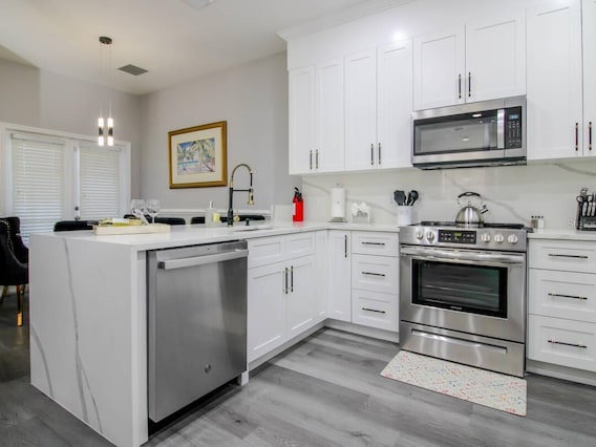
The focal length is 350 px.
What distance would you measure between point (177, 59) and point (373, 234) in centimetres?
330

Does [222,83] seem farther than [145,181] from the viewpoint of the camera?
No

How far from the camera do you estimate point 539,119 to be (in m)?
2.56

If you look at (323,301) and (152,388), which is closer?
(152,388)

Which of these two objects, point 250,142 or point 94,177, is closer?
point 250,142

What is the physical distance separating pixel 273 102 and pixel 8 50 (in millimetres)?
3090

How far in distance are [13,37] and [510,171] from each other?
504 centimetres

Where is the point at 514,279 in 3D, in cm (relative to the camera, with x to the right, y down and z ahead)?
(142, 37, 238)

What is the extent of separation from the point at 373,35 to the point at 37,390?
12.0 ft

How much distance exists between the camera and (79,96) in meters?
4.93

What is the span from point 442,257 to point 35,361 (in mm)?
2745

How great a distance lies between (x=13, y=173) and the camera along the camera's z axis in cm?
430

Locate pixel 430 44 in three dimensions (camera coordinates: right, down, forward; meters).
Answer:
(1.07, -1.45, 2.91)

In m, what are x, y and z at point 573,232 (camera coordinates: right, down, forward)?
(1.83, 0.06, 2.43)

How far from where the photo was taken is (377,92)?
124 inches

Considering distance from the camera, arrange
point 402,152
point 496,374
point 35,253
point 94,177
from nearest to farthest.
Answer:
point 35,253
point 496,374
point 402,152
point 94,177

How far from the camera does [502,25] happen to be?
2660mm

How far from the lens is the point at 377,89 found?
315 cm

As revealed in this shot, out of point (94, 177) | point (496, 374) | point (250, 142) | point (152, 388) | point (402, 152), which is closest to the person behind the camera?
point (152, 388)

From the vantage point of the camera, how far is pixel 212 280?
1.88m

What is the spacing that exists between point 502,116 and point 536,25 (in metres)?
0.67

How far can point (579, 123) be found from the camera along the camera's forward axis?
246 cm

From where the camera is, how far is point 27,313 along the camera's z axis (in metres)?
3.59
